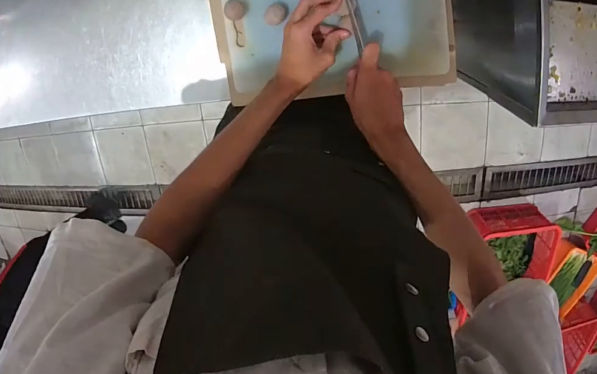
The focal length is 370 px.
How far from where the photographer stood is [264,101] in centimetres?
48.5

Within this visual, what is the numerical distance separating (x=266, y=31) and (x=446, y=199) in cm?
36.6

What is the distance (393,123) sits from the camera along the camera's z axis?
1.601 ft

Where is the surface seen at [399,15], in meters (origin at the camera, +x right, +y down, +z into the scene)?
(0.158, -0.258, 0.512)

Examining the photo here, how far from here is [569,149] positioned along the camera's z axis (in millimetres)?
1423

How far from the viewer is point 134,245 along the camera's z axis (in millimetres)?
338

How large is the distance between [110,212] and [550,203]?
215.4 cm

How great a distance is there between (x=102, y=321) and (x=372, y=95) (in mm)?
419

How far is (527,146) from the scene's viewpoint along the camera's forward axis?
1.44m

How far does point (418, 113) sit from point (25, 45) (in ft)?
4.54

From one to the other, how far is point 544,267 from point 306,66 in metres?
1.65

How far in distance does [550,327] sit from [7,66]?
1051 mm

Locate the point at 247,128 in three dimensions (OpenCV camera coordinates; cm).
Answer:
(-6.6, -7.4, 47.3)

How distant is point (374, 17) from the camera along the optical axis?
52.3cm

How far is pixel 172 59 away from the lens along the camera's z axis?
0.58 m

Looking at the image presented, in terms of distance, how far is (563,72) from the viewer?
578mm

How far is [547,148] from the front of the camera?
1441 mm

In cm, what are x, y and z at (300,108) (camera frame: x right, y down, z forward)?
(0.4, -12.9, 60.6)
